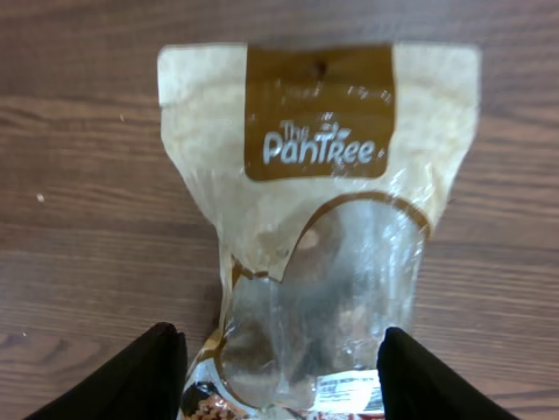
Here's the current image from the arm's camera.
Q1. Which way is the beige printed pouch located at (318, 138) from the fingertips, left or right, and how far? Measure in meters.
A1. right by 0.018

Q2. The beige printed pouch located at (318, 138) relative to the end effector axis, up/down, as seen from the wrist camera? Measure in meters.
A2. up by 0.026

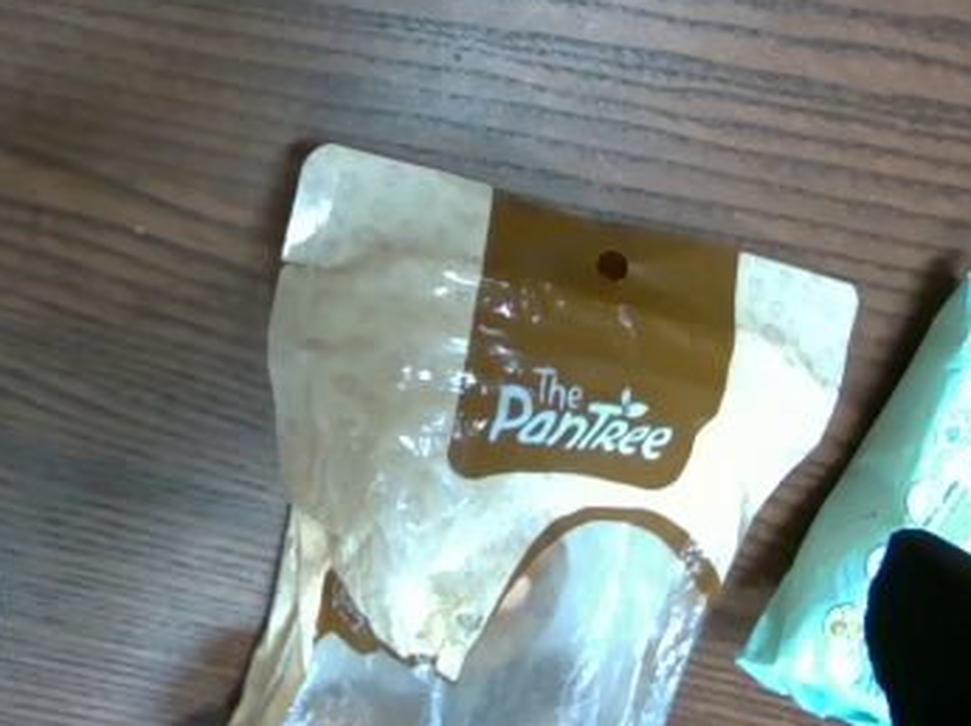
Q3. Which way is the tan pouch located at (553, 372) from the fingertips, left or right, and how far? Measure in meters.
A3. right by 0.030

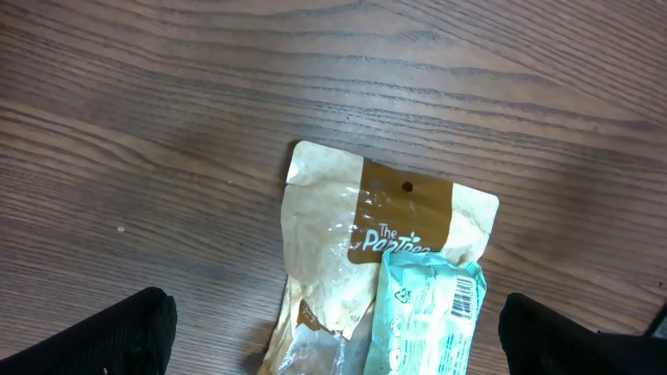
Q4. Which way is the tan pouch located at (365, 208) from the fingertips, left or right, and how far? Measure in meters.
A4. right by 0.018

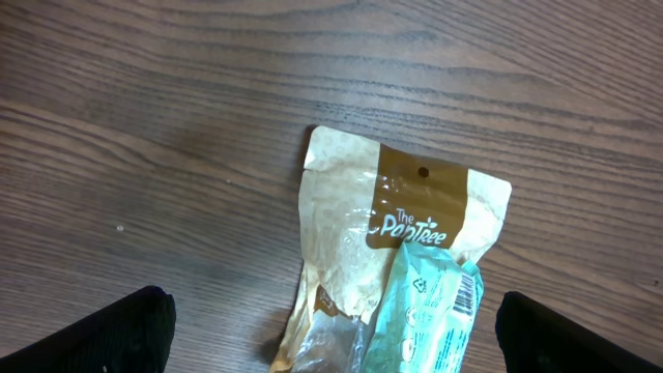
Q5. Which way is the tan pouch located at (383, 196) from the fingertips, left or right, and how far? Measure in meters.
A5. right by 0.031

